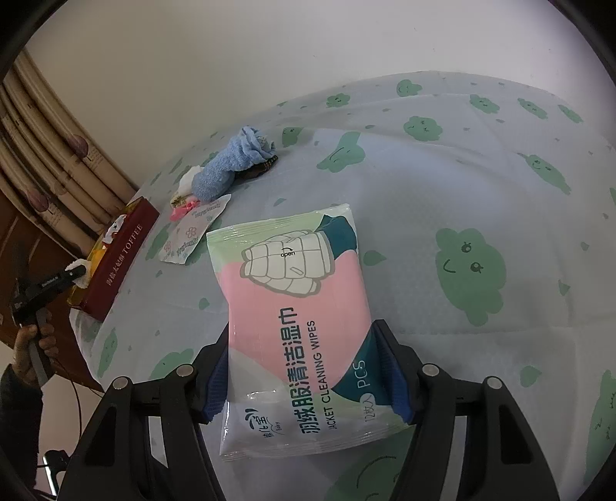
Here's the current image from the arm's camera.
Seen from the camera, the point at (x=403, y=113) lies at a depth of 10 inches.
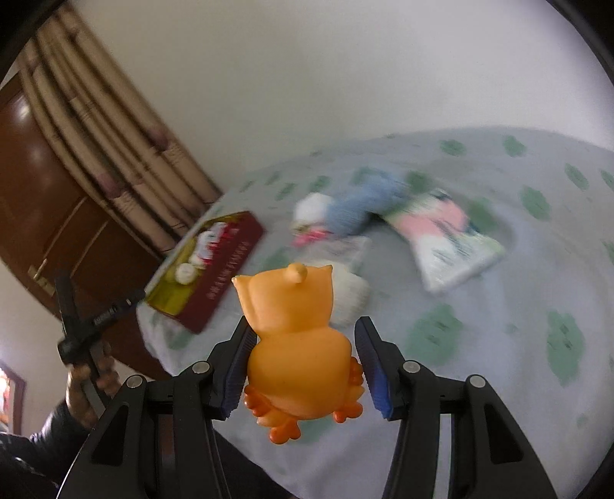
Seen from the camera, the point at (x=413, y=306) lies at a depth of 8 inches.
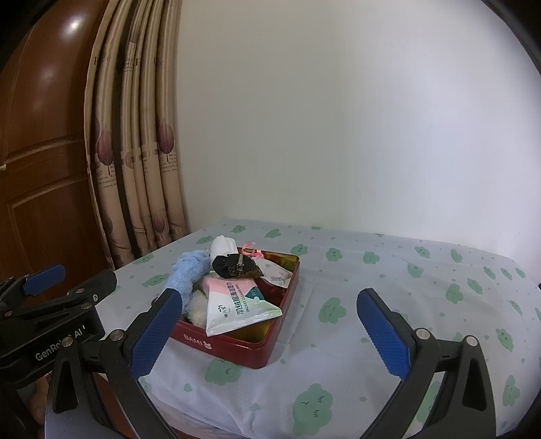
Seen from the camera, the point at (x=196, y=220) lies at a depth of 37 inches.
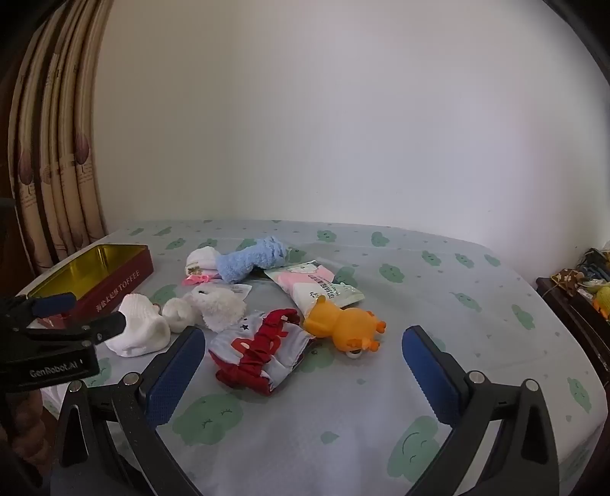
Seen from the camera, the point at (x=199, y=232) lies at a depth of 23 inches.
